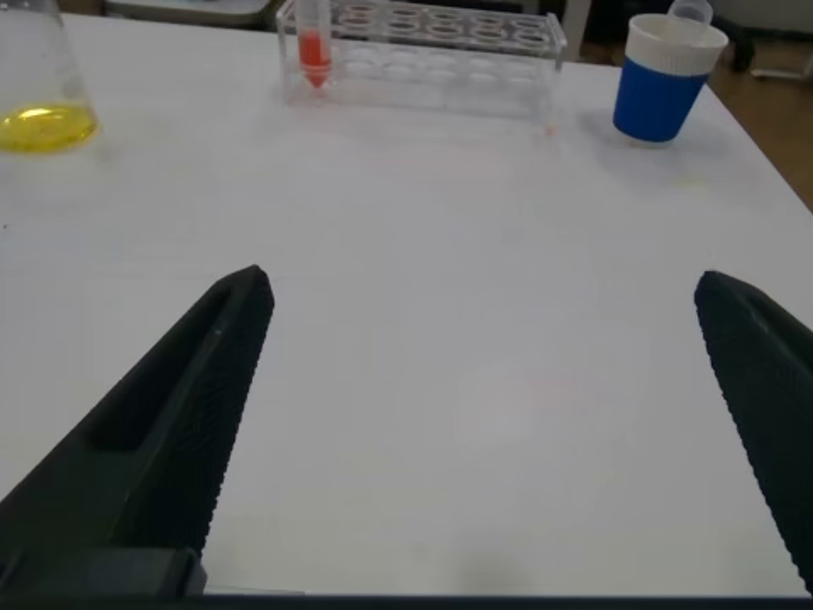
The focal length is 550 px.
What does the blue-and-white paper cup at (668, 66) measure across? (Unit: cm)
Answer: Probably around 6.3 centimeters.
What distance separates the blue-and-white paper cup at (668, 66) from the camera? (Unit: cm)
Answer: It's 43.1 centimeters away.
